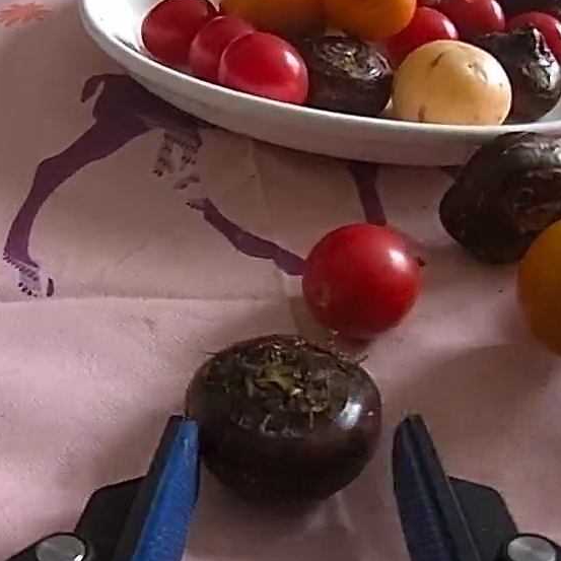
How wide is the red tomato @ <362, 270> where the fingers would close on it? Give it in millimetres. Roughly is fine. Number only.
30
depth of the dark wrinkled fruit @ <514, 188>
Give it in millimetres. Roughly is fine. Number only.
165
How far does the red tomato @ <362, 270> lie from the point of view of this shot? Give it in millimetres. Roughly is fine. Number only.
151
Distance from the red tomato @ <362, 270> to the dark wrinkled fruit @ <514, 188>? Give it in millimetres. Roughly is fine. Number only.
52
